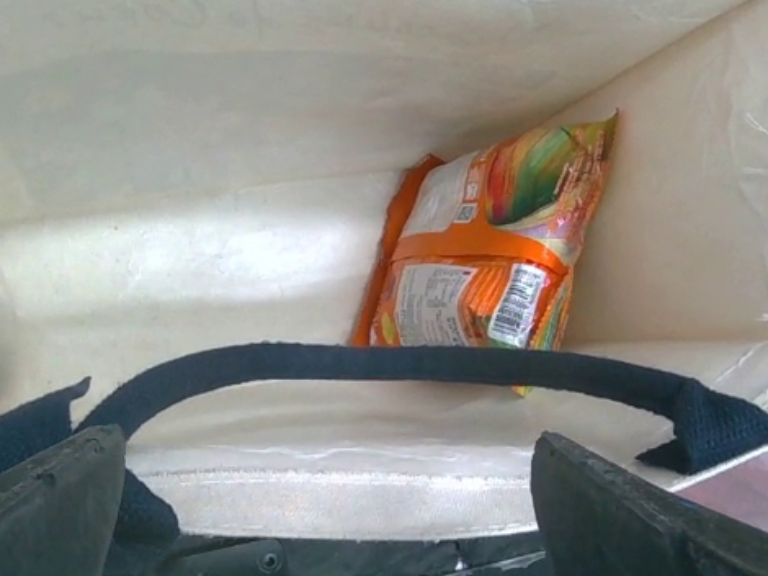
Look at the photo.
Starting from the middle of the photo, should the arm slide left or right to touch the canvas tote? left
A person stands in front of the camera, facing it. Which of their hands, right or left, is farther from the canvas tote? left
